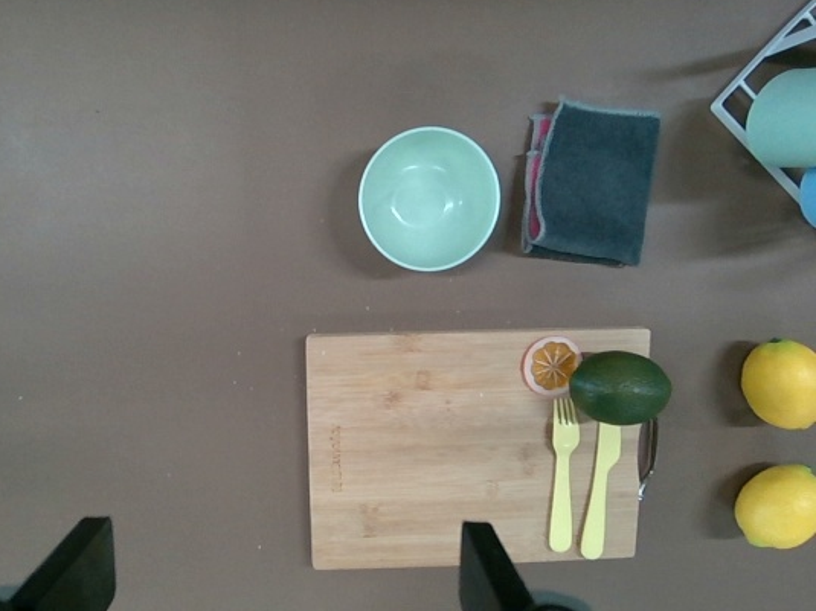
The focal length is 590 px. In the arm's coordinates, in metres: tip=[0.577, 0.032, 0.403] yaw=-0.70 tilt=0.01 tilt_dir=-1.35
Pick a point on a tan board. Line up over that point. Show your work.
Tan board: at (427, 428)
Where the gripper would land: (311, 331)
Offset right in the image ≈ 0.110 m
Offset up in the image ≈ -0.095 m
Image right, in the arm's axes = (cos(yaw), sin(yaw)) = (cos(-0.70), sin(-0.70)) = (0.765, -0.644)
Image up, in the arm's axes = (-sin(yaw), cos(yaw)) = (0.644, 0.765)
Move = offset right × image right + offset up × image up = 0.110 × (0.765, -0.644) + (-0.095) × (0.644, 0.765) = (0.023, -0.144) m
Target = tip + move = (0.577, 0.032) + (0.023, -0.144) = (0.600, -0.112) m
Distance to move = √(0.023² + (-0.144)²) = 0.146 m
Lined up already (within 0.02 m)? 0.146 ≥ 0.02, so no
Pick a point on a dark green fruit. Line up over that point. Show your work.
Dark green fruit: at (621, 387)
Where the gripper would land: (311, 331)
Offset right in the image ≈ 0.266 m
Offset up in the image ≈ -0.044 m
Image right, in the arm's axes = (cos(yaw), sin(yaw)) = (cos(-0.70), sin(-0.70)) = (0.765, -0.644)
Image up, in the arm's axes = (-sin(yaw), cos(yaw)) = (0.644, 0.765)
Move = offset right × image right + offset up × image up = 0.266 × (0.765, -0.644) + (-0.044) × (0.644, 0.765) = (0.175, -0.205) m
Target = tip + move = (0.577, 0.032) + (0.175, -0.205) = (0.752, -0.173) m
Distance to move = √(0.175² + (-0.205)²) = 0.270 m
Lined up already (within 0.02 m)? 0.270 ≥ 0.02, so no
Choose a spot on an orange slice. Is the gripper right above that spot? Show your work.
Orange slice: at (552, 357)
Where the gripper would land: (311, 331)
Offset right in the image ≈ 0.226 m
Offset up in the image ≈ -0.026 m
Image right, in the arm's axes = (cos(yaw), sin(yaw)) = (cos(-0.70), sin(-0.70)) = (0.765, -0.644)
Image up, in the arm's axes = (-sin(yaw), cos(yaw)) = (0.644, 0.765)
Move = offset right × image right + offset up × image up = 0.226 × (0.765, -0.644) + (-0.026) × (0.644, 0.765) = (0.156, -0.165) m
Target = tip + move = (0.577, 0.032) + (0.156, -0.165) = (0.733, -0.133) m
Distance to move = √(0.156² + (-0.165)²) = 0.227 m
Lined up (within 0.02 m)? 0.227 ≥ 0.02, so no
